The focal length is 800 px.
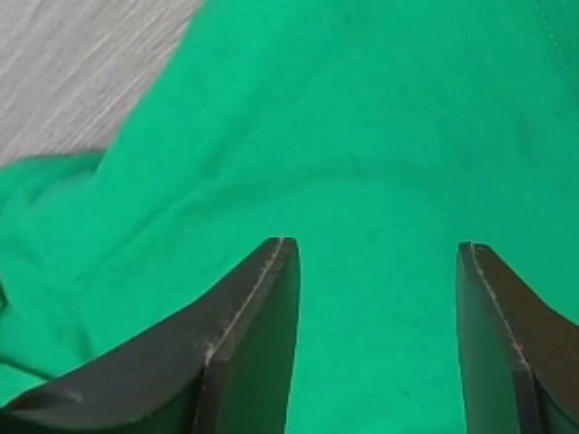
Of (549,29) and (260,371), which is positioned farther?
(549,29)

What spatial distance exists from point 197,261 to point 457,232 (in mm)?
136

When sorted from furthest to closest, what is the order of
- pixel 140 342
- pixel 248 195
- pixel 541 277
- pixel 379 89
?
pixel 248 195 > pixel 379 89 > pixel 541 277 > pixel 140 342

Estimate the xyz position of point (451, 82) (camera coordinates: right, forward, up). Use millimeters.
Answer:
(53, 256, 44)

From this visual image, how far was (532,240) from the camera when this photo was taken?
25.1 cm

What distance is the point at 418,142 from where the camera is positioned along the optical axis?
0.27m

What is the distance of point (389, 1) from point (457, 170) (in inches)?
2.41

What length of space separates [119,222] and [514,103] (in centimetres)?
20.5

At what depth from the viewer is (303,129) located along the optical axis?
303mm

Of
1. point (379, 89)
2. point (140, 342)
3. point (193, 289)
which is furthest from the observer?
point (193, 289)

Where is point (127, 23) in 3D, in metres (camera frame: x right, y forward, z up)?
(-0.070, 0.357, 0.085)

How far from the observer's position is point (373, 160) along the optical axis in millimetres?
286

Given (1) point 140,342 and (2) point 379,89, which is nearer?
(1) point 140,342

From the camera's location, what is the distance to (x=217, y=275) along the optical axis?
35.9 centimetres

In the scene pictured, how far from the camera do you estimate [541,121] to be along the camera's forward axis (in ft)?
0.78

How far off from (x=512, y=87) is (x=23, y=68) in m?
0.27

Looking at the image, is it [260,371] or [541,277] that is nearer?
[260,371]

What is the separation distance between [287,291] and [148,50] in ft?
0.81

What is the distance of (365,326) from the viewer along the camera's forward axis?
0.31 metres

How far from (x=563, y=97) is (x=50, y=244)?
0.27 metres

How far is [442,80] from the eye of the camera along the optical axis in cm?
25.8

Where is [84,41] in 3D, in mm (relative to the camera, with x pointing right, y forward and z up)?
(-94, 381, 82)

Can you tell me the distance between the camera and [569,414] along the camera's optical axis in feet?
0.21
